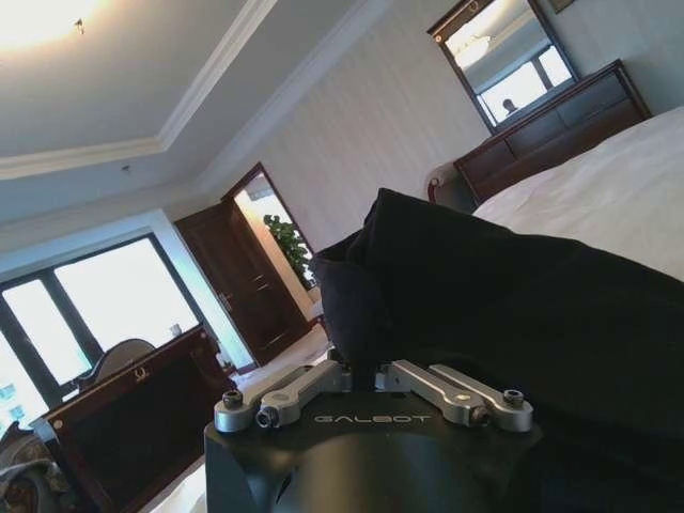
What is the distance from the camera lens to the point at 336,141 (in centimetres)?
420.2

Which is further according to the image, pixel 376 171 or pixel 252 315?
pixel 252 315

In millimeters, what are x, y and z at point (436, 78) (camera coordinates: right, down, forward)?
(826, -1516, 3465)

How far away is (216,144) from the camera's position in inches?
182.00

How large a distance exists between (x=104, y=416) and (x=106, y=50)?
2.373 m

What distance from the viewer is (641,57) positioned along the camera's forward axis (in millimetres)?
2713

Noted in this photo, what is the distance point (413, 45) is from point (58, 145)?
2.950 meters

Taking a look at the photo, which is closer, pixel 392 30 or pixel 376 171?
pixel 392 30

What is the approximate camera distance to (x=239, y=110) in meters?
4.148

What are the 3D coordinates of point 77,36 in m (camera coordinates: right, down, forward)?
(-1.480, -1.278, 2.366)

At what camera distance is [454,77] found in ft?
11.098

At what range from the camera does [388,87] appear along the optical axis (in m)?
3.712

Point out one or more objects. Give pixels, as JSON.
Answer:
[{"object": "black fabric", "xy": [502, 311]}]

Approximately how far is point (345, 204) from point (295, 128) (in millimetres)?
966

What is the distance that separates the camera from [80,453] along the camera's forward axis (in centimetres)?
259.5

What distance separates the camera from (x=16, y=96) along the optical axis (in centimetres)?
253.0

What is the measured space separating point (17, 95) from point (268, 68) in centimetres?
192.0

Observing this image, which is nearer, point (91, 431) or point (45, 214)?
point (91, 431)
